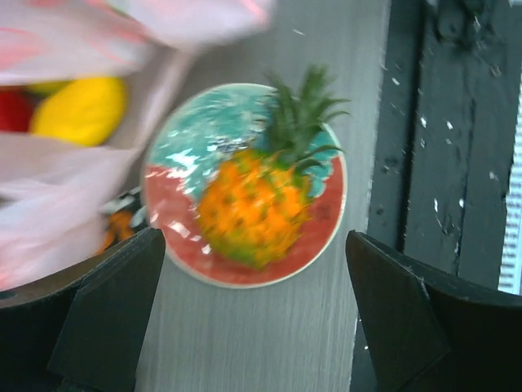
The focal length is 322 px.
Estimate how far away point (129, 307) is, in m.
0.109
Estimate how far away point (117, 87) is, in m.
0.362
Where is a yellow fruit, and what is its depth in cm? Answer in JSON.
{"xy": [80, 111], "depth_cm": 33.9}
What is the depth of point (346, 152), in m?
0.358
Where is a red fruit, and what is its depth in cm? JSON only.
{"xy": [11, 111], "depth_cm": 33.8}
